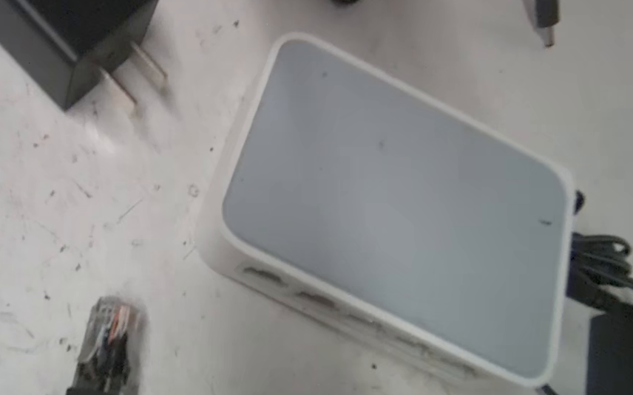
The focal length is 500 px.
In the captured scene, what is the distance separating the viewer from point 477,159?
0.17 m

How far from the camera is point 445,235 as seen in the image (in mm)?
157

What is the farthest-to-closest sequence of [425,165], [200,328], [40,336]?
1. [425,165]
2. [200,328]
3. [40,336]

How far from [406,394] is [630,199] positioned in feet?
0.51

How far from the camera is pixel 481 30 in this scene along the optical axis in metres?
0.25

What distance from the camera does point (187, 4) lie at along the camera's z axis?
0.555ft

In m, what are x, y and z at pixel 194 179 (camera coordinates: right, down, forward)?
(-0.038, -0.005, 0.151)

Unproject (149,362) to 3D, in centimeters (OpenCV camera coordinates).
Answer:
(-4.5, 4.2, 12.7)

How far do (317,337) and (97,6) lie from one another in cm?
11.0

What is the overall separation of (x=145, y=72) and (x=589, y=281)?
0.603 ft

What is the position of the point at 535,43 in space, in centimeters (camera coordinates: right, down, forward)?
(9.2, -6.4, 26.9)

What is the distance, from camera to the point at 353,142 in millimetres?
154

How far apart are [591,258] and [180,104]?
0.17m

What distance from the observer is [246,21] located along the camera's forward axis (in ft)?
0.59

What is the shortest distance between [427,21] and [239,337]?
0.15 meters

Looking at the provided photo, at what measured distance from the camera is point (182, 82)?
0.521 ft

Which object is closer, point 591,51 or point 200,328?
point 200,328

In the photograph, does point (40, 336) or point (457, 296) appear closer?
point (40, 336)

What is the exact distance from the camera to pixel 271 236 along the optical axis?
0.13 metres

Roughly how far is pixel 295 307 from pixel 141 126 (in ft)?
0.23

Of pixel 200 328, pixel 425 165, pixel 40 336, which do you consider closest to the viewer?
pixel 40 336

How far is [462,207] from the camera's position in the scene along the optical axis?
16.3cm
